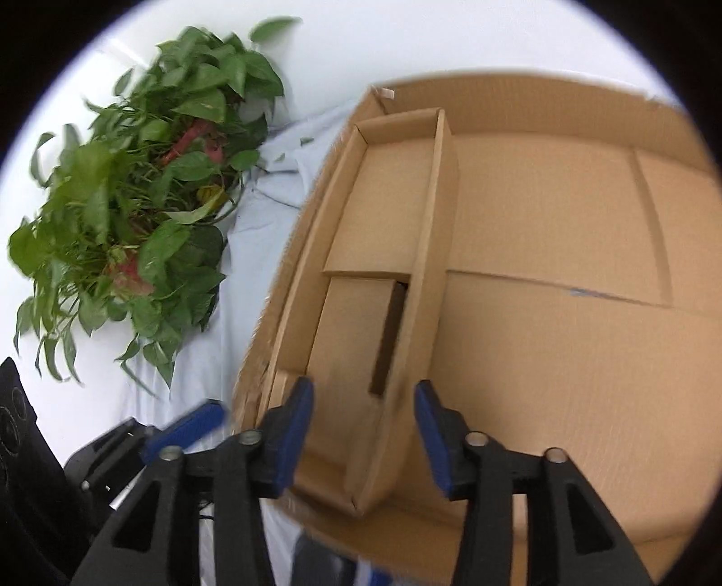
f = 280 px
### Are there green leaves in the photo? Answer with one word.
Yes

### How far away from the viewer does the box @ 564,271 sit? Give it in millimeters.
From where the picture was taken, the box @ 564,271 is about 147 millimeters away.

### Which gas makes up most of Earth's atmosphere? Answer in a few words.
Nitrogen gas

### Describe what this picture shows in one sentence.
A black gripper with blue-tipped fingers reaches toward a large open cardboard box with a narrow cardboard tray inside it, next to a leafy green plant.

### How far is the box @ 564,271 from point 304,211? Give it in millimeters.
distance from the box @ 564,271 to point 304,211 is roughly 180 millimeters

